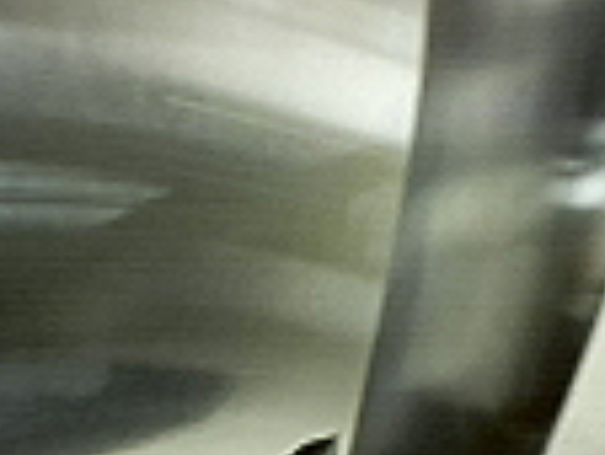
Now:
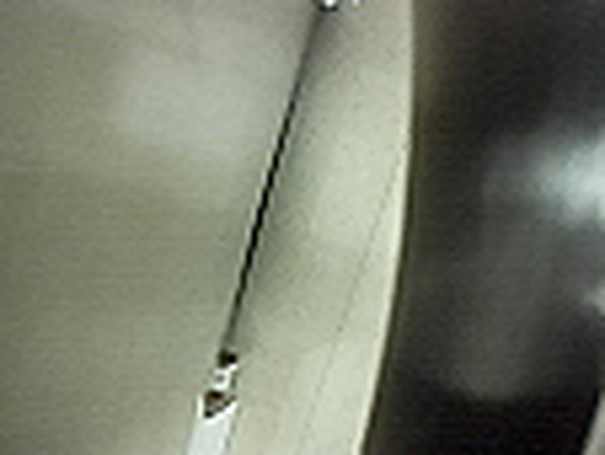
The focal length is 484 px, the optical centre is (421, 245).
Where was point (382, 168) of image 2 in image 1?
hidden
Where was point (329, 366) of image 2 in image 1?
hidden
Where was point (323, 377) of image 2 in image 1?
hidden
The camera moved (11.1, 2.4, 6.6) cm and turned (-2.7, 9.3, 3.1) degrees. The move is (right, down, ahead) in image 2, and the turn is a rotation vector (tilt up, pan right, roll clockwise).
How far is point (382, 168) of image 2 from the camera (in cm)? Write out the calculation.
Same point in image 1: hidden, so can't triangulate
Estimated depth ≈ 71.4 cm
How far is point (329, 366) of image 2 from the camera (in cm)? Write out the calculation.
Same point in image 1: hidden, so can't triangulate
Estimated depth ≈ 76.2 cm
